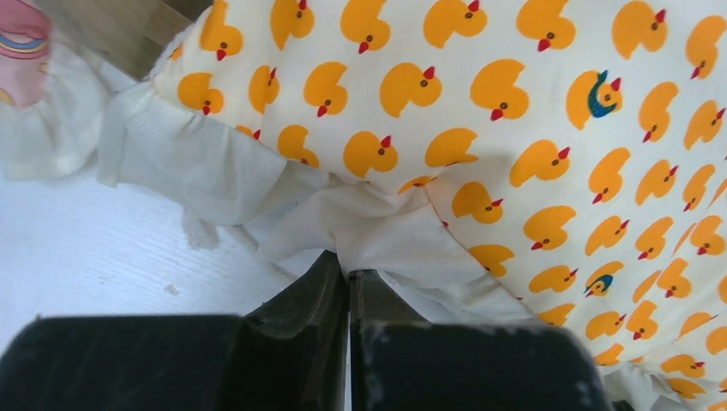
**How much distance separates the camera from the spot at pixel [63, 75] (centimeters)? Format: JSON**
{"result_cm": 19.6}

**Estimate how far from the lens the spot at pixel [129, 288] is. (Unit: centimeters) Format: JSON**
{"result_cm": 24.1}

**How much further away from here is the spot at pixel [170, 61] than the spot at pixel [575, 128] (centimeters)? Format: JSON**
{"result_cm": 2.6}

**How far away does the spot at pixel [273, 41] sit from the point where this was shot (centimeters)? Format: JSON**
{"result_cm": 12.2}

